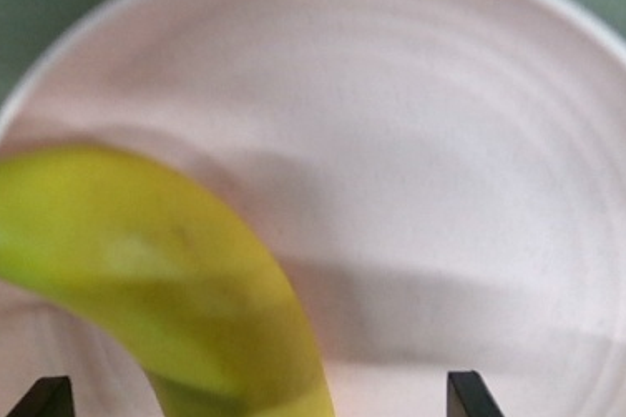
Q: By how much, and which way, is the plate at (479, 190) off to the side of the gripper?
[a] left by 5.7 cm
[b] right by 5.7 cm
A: b
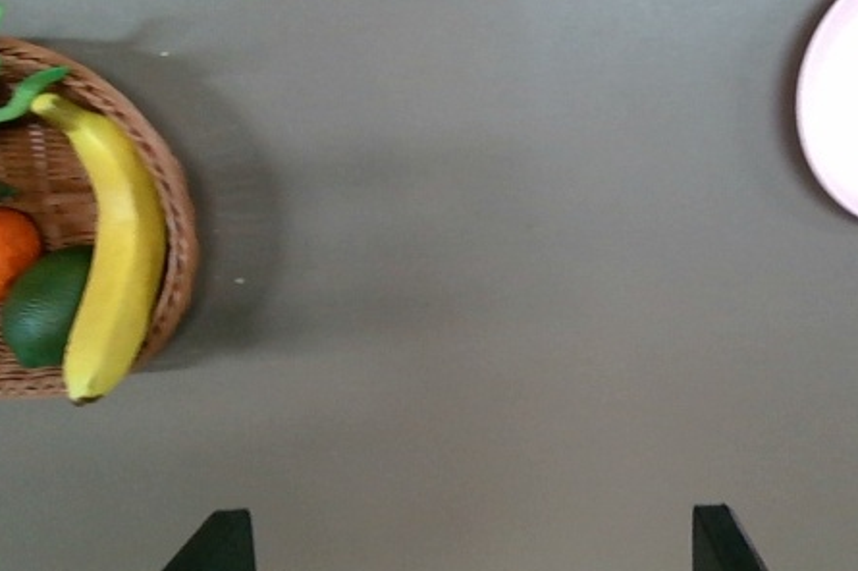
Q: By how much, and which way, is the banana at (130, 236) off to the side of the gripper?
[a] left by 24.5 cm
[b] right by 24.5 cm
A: a
